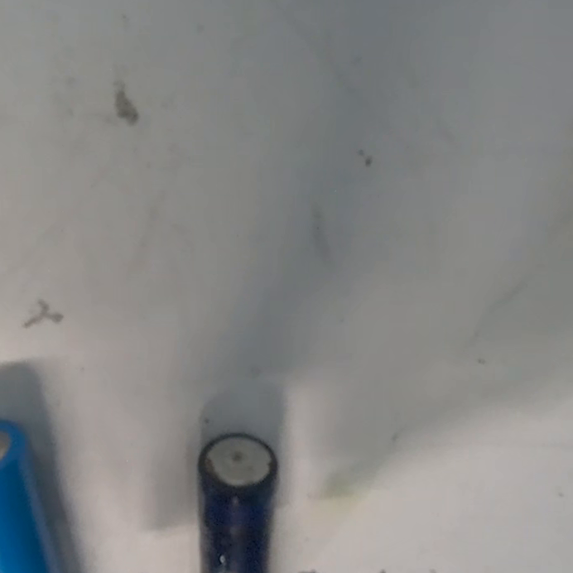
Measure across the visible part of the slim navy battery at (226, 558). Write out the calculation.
True size: about 1.2 cm
Edges: (200, 558), (269, 558)
Apparent size = 269 - 200 = 69 px
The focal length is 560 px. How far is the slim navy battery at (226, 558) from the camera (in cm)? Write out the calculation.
Depth = focal length * true size / apparent size = 560 * 1.2 / 69 = 9.7 cm
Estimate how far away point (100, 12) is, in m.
0.068
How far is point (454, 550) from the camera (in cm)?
11.6
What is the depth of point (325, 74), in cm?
7.4
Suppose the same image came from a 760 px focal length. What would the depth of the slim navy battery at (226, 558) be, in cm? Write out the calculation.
Depth = focal length * true size / apparent size = 760 * 1.2 / 69 = 13.2 cm
